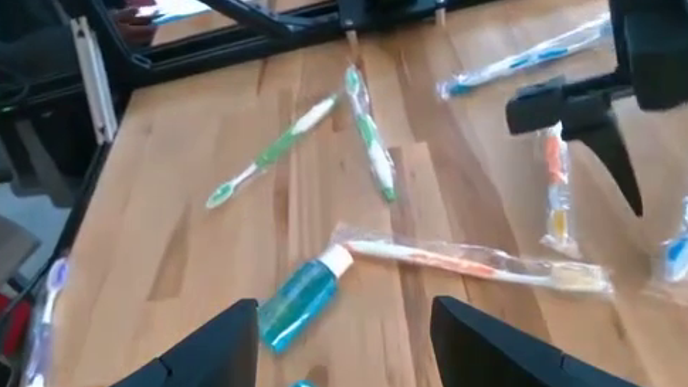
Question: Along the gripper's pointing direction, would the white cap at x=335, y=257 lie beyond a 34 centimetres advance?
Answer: No

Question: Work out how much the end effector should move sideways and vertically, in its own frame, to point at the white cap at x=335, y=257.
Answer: Right 1.0 centimetres / down 8.3 centimetres

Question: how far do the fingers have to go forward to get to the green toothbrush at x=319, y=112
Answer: Approximately 40.3 centimetres

